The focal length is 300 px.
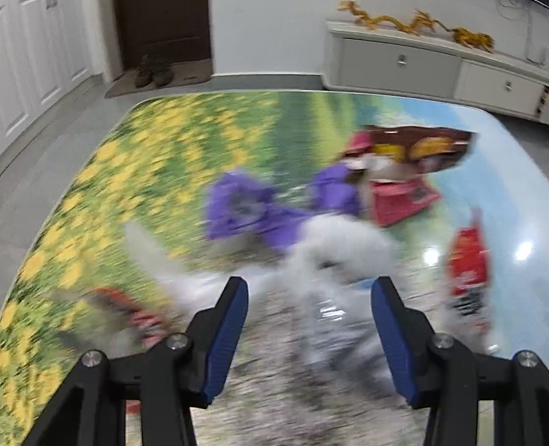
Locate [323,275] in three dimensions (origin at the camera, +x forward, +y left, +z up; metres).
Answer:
(0.167, -0.027, -0.030)

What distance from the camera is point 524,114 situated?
3.865 ft

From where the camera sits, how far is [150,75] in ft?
5.640

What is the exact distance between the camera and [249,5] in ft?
4.037

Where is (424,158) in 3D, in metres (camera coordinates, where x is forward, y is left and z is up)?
(0.201, -0.110, 0.048)

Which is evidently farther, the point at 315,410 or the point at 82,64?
the point at 82,64

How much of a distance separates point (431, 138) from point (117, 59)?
8.444ft

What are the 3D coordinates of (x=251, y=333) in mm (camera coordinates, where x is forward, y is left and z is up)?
(178, 15, -68)

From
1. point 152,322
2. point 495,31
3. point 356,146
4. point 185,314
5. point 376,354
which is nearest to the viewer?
point 376,354

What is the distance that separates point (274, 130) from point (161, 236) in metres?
0.182

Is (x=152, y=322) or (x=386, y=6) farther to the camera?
(x=386, y=6)

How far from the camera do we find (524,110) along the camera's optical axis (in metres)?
1.156

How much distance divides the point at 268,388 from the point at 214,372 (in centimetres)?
9.4

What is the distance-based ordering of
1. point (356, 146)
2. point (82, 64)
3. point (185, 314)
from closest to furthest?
1. point (185, 314)
2. point (356, 146)
3. point (82, 64)

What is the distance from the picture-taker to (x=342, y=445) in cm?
12.6

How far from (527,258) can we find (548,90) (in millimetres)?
1670

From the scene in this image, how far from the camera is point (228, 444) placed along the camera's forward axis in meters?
0.130

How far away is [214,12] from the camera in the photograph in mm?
1266

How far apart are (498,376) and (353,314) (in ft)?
0.293

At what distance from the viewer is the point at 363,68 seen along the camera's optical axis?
116.5cm

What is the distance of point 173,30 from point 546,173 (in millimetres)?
2550

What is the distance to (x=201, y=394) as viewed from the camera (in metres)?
0.066

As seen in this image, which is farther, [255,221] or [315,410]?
[255,221]
